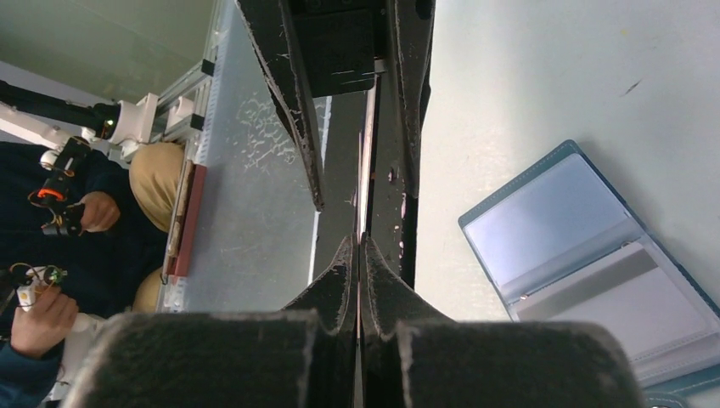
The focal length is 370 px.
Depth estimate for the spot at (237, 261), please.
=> 20.8 inches.
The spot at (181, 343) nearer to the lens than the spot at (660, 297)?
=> Yes.
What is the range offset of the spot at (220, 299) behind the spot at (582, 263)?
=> 12.1 inches.
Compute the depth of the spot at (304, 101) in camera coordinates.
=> 6.2 inches.
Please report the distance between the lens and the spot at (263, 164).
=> 21.2 inches.
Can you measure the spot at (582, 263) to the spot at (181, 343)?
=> 9.9 inches.
